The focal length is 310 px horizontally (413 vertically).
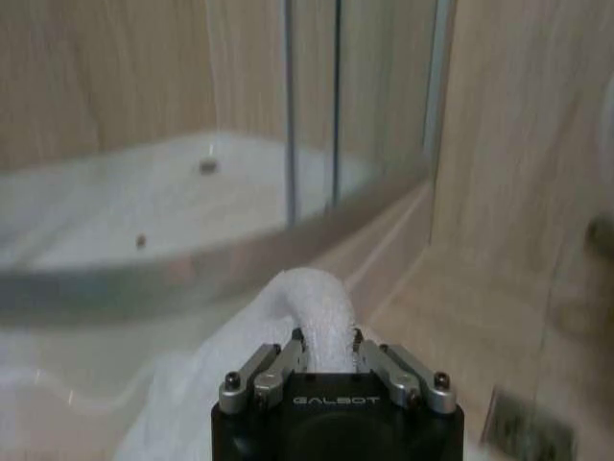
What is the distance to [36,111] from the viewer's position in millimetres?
836

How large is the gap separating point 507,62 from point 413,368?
69.5 cm

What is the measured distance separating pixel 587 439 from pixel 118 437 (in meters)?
0.626

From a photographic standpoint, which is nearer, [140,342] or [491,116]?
[140,342]

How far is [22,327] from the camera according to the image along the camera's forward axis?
37.2cm

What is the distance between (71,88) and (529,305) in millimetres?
1229

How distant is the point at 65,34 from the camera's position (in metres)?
0.855

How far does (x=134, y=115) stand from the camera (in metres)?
1.023

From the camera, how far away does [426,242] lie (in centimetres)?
79.4

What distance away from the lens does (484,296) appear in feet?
2.169

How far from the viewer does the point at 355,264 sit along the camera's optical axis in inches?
21.39

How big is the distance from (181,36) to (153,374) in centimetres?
98.7

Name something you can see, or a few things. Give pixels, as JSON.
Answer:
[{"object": "white towel", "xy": [313, 307]}]

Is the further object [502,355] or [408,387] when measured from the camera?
[502,355]

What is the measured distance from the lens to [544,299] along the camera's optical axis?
653 millimetres

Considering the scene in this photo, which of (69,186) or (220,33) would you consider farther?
(220,33)

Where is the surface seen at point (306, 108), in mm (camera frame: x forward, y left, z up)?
(444, 6, 133)

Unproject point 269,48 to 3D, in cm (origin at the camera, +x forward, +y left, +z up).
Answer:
(100.1, 13.4, 44.4)
